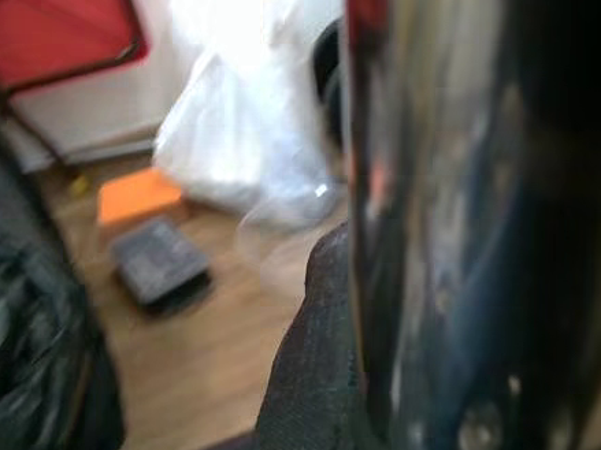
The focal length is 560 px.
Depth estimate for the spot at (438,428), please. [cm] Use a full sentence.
The picture puts the spot at (438,428) at a depth of 7.0 cm.
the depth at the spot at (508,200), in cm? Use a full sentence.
In camera coordinates, the spot at (508,200) has a depth of 6.0 cm.
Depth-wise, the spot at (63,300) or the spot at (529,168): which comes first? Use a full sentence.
Looking at the spot at (63,300) and the spot at (529,168), what sits nearer the lens is the spot at (529,168).
